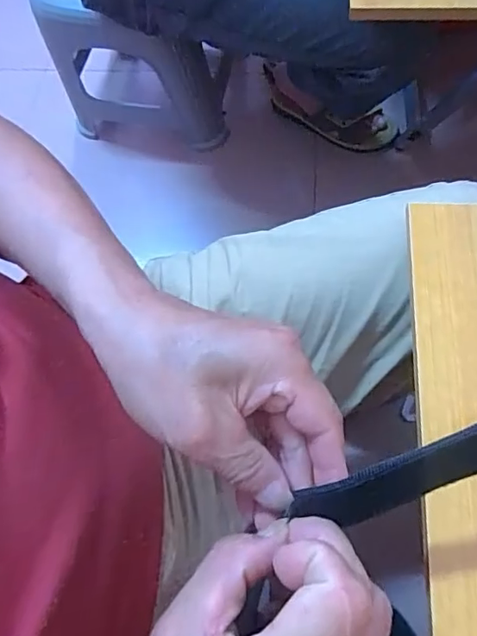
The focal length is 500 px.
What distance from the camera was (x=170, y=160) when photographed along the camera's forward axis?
1.018 m

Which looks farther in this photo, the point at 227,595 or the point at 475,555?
the point at 475,555

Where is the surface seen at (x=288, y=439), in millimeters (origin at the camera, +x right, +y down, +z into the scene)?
(27, 57, 261)

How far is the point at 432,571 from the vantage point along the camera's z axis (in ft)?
0.962

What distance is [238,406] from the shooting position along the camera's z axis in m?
0.242

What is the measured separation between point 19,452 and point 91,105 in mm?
863

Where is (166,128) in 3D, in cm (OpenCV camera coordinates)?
(-13.9, -38.2, 97.7)

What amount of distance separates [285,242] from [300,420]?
0.610 ft

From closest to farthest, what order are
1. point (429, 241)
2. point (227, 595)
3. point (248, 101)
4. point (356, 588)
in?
point (356, 588) < point (227, 595) < point (429, 241) < point (248, 101)

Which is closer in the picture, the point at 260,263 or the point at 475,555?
the point at 475,555

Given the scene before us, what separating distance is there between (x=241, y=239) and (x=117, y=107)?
69.4cm

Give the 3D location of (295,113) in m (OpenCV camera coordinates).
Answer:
(0.112, -0.406, 0.926)

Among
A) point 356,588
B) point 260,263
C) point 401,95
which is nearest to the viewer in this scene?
point 356,588

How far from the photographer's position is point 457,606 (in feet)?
0.936

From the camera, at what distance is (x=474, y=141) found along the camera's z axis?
83.2 cm

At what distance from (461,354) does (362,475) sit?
0.132 metres

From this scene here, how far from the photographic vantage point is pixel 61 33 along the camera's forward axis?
79.8 cm

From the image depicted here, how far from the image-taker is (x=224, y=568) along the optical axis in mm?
232

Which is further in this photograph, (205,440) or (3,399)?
(3,399)

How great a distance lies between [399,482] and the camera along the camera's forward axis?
0.231 metres

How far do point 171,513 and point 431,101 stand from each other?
0.775m

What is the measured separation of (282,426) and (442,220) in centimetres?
19.4

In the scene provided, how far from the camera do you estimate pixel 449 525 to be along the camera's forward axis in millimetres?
294
